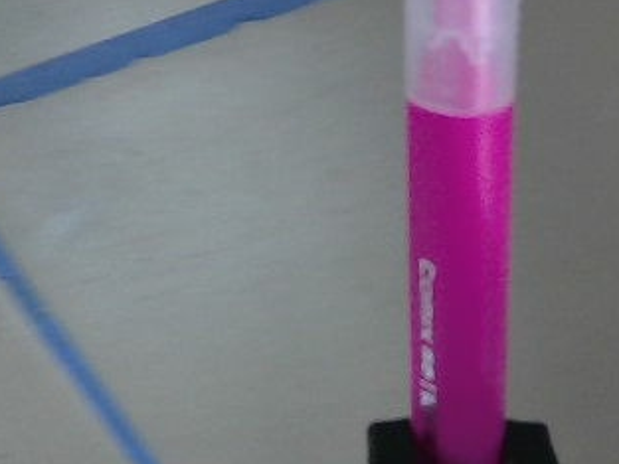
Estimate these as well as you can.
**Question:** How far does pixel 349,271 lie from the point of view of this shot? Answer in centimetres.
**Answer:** 30.9cm.

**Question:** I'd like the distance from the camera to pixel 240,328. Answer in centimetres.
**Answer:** 33.0cm.

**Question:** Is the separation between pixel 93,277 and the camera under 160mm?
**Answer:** No.

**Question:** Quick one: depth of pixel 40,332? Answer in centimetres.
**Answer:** 34.5cm.

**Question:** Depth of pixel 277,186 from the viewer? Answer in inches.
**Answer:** 11.6in.

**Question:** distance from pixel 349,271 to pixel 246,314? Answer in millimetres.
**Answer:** 42mm.

